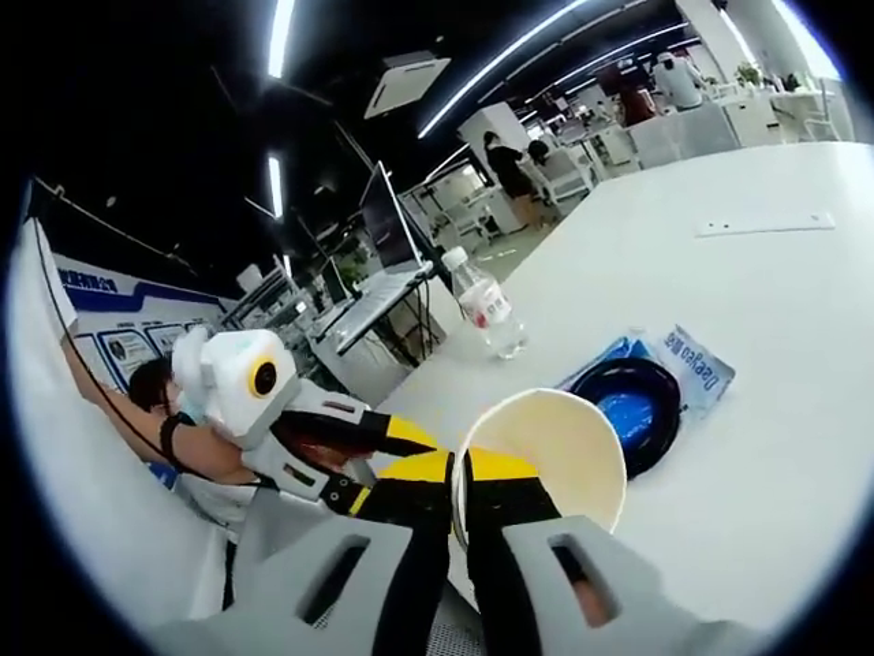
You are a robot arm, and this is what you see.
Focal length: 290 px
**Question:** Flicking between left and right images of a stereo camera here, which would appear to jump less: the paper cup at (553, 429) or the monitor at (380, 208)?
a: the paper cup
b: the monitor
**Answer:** b

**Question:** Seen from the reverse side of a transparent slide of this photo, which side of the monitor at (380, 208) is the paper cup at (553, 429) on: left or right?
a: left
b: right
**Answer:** a

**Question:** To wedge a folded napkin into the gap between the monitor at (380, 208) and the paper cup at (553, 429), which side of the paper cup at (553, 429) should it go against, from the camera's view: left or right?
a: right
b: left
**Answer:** b

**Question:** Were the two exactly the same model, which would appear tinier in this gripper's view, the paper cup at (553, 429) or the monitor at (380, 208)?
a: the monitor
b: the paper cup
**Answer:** a

